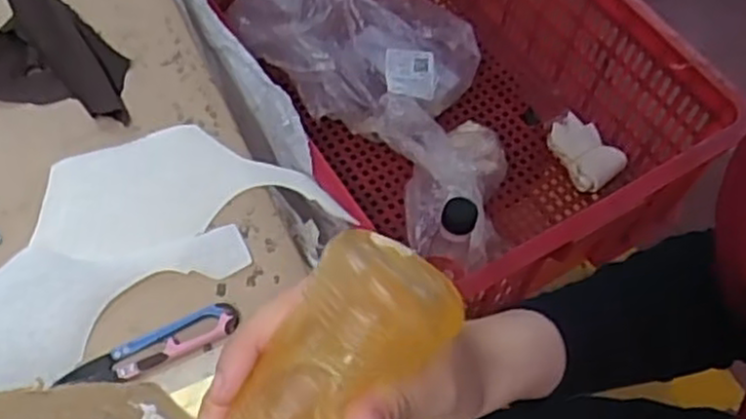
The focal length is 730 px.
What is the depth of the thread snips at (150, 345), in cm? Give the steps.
Edge pixels: (53, 386), (233, 306)
Real size ≈ 10.6 cm
Size in the image = √((233 − 53)² + (386 − 306)²) = 197 px
Distance from the camera = focal length × real size ÷ size in the image = 730 × 10.6 ÷ 197 = 39.3 cm
